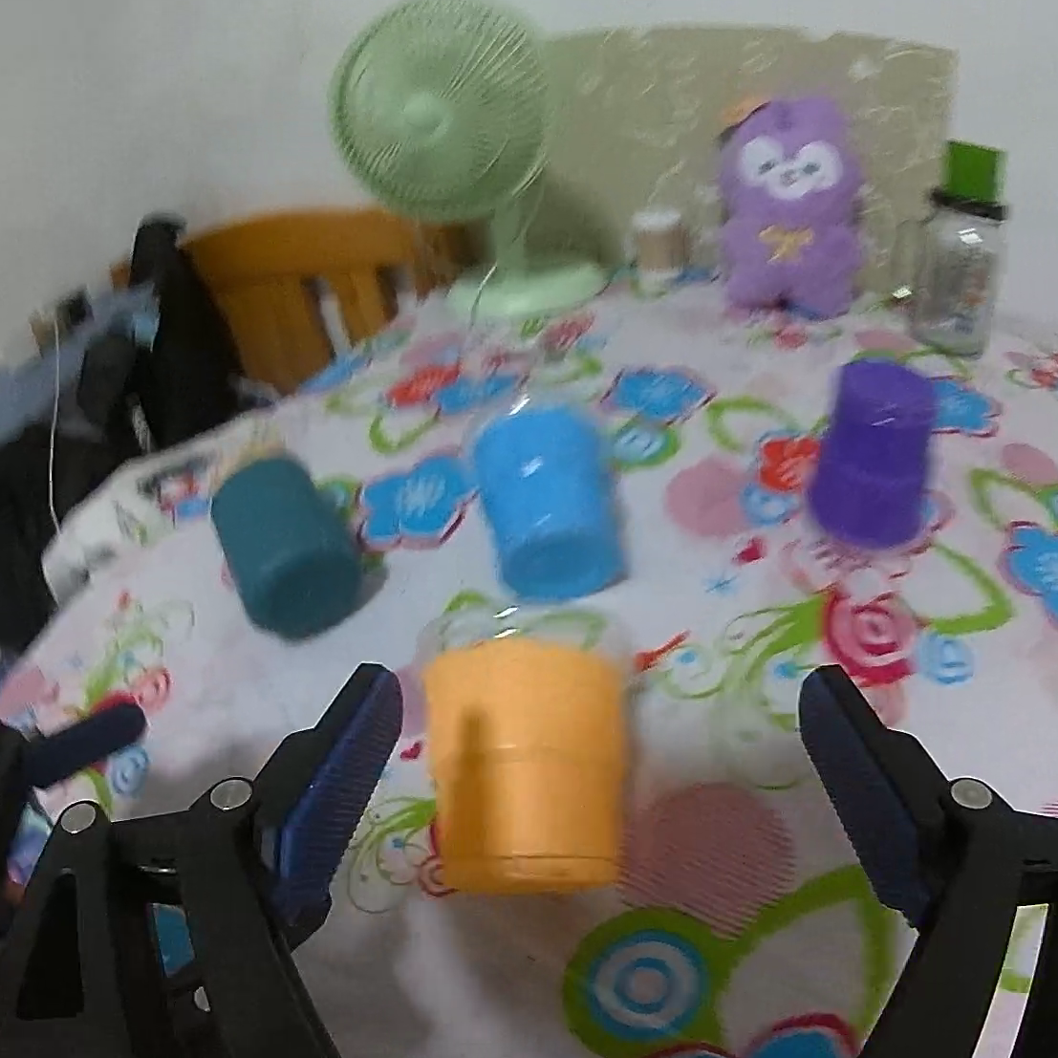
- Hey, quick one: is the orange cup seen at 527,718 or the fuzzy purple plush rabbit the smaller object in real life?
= orange cup
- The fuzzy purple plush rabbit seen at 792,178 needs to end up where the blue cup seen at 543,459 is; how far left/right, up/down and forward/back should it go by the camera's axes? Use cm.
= 19.8 to the left, 27.8 down, 19.0 back
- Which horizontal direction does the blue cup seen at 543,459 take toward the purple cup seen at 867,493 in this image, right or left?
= right
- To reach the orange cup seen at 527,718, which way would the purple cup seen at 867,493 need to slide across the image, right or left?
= left
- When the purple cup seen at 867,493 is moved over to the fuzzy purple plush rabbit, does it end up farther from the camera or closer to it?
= farther
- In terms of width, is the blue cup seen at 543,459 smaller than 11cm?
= yes
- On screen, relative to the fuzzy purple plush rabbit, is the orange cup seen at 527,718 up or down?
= down
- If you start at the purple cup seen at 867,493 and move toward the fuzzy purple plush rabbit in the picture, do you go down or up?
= up
